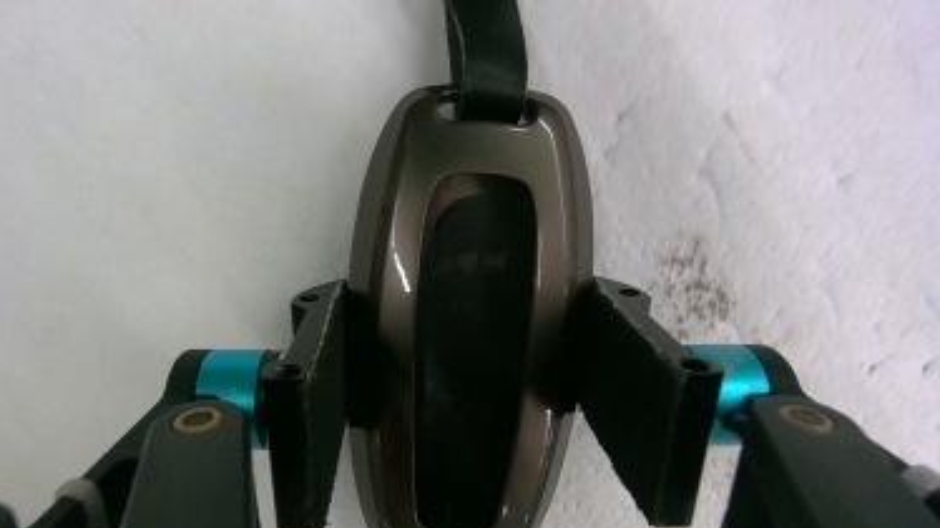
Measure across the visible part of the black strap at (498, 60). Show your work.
Physical size: about 1.1 cm
Edges: (450, 64), (527, 58)
Size in the image = sqrt((527 - 450)^2 + (64 - 58)^2) = 77 px
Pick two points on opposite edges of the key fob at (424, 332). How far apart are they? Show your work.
Physical size: about 3.2 cm
Edges: (351, 328), (560, 340)
Size in the image = sqrt((560 - 351)^2 + (340 - 328)^2) = 209 px
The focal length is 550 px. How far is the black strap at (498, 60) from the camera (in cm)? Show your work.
Depth = focal length * physical size / size in the image = 550 * 1.1 / 77 = 7.9 cm
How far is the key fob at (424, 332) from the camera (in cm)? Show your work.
Depth = focal length * physical size / size in the image = 550 * 3.2 / 209 = 8.4 cm
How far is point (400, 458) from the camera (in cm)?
8.4
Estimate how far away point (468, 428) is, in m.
0.083
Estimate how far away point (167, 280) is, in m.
0.107
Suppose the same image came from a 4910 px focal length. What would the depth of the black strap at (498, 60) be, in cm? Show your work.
Depth = focal length * physical size / size in the image = 4910 * 1.1 / 77 = 70.1 cm
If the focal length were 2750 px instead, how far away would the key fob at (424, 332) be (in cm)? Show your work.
Depth = focal length * physical size / size in the image = 2750 * 3.2 / 209 = 42.1 cm
